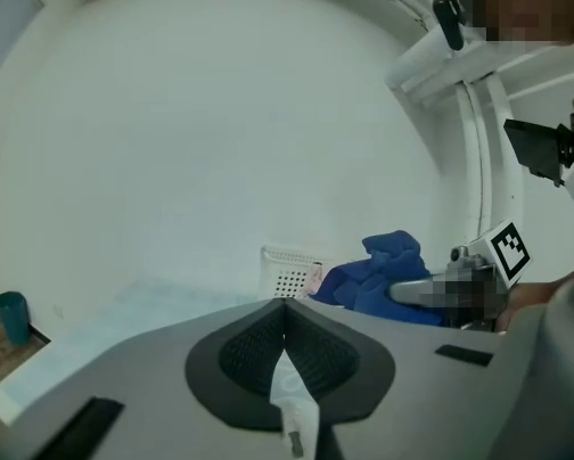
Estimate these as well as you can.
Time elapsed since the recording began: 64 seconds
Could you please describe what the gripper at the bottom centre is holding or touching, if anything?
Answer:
It doesn't clearly appear to be holding anything, though something whitish is visible between or just below its fingers.
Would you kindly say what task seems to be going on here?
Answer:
It looks like fabric items are being handled, perhaps to sort them or put them in a basket.
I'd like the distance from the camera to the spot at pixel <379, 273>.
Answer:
Approx. 188 mm.
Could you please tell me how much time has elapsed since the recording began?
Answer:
64 seconds have elapsed since the recording began.
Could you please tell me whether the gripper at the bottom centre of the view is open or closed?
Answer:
It appears closed.
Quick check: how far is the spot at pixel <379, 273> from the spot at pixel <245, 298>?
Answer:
Approx. 517 mm.
